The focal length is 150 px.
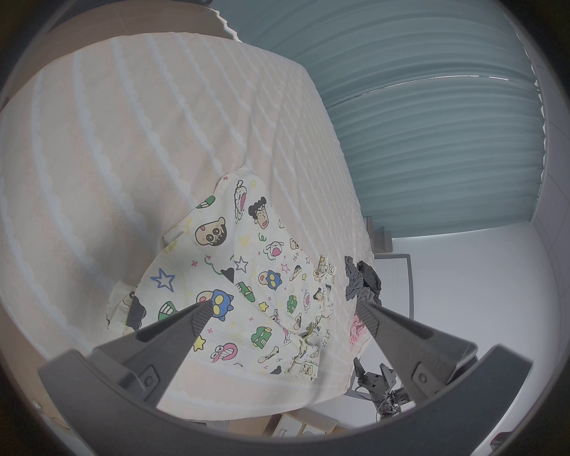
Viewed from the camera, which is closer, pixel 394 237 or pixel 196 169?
pixel 196 169

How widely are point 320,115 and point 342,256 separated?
0.79 m

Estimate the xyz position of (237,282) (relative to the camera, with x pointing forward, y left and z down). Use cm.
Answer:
(24.5, 8.0, 9.1)

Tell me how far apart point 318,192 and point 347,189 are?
0.51m

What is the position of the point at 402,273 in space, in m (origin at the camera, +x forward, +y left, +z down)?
(1.355, -1.254, 0.482)

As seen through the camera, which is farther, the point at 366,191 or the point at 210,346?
the point at 366,191

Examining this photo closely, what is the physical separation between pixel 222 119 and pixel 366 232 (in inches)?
57.94

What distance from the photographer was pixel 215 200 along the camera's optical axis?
0.23 metres

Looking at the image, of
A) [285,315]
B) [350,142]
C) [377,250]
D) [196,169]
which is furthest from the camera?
[377,250]

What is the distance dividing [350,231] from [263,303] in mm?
797

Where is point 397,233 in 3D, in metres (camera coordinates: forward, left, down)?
(1.706, -1.448, 0.070)

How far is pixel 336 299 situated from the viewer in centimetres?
62.1

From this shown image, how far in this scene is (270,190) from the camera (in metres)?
0.34

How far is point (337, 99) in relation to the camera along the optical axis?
3.265 ft

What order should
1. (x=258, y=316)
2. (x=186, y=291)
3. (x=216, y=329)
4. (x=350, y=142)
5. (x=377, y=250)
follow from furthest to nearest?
(x=377, y=250) → (x=350, y=142) → (x=258, y=316) → (x=216, y=329) → (x=186, y=291)

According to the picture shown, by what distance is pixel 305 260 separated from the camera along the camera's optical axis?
416 mm

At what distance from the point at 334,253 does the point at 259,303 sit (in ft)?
1.49

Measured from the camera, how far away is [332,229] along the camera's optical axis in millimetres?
652

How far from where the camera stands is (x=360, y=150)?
48.46 inches

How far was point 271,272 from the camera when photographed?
12.46 inches

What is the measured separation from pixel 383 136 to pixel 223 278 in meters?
1.53

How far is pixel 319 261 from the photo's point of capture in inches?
20.39

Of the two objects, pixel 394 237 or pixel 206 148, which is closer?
pixel 206 148
